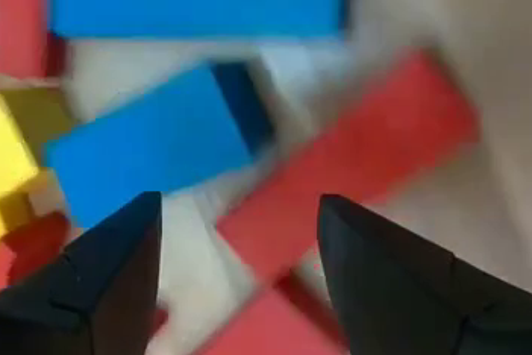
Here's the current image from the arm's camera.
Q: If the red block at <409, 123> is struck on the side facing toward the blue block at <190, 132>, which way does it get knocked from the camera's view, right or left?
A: Right
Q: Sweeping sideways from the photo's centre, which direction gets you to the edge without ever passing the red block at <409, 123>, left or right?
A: Left
